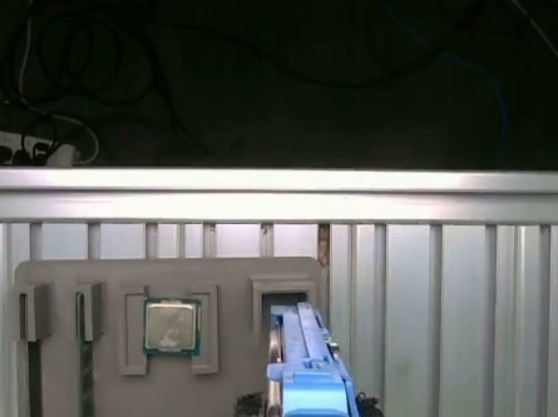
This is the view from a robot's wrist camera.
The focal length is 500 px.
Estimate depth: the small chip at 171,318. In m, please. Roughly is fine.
0.32 m
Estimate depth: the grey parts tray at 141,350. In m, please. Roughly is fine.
0.32 m
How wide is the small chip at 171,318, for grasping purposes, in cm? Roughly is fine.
3 cm
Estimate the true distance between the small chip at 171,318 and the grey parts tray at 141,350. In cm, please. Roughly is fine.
3 cm
